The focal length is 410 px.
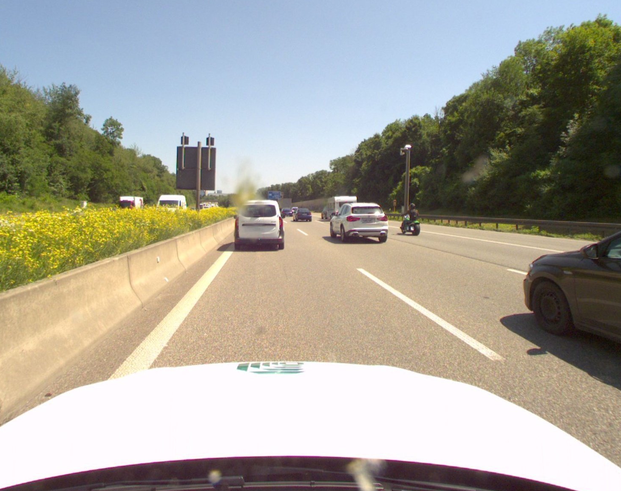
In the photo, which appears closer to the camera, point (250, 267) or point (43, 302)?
point (43, 302)

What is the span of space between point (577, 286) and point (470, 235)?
58.5 ft

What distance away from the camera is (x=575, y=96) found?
36.1 metres

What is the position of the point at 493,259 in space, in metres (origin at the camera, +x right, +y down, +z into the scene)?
(4.93, 0.33, 12.07)

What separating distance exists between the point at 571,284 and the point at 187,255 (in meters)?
8.29

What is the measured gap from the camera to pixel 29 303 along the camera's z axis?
3.46m

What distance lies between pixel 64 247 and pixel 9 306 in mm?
1328

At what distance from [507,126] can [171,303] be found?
145 ft

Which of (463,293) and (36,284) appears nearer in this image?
(36,284)

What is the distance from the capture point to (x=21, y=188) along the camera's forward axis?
4972 centimetres

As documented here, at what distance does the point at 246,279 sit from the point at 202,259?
3688 millimetres

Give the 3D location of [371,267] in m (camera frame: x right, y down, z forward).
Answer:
(1.43, 0.50, 10.46)

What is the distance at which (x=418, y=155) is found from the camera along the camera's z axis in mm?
76842

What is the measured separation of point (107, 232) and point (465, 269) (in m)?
8.06

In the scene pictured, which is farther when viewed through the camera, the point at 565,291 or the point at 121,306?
the point at 121,306

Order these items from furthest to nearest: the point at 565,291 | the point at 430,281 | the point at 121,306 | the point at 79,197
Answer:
the point at 79,197 → the point at 430,281 → the point at 121,306 → the point at 565,291

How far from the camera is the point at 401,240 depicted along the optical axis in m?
18.6

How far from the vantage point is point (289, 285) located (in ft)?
26.8

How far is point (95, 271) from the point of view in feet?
16.0

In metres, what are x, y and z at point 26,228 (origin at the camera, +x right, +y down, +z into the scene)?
(-3.29, -0.19, 4.43)

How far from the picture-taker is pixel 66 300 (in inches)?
162

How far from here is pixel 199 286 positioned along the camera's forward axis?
7976 millimetres

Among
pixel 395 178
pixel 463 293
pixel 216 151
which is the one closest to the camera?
pixel 463 293
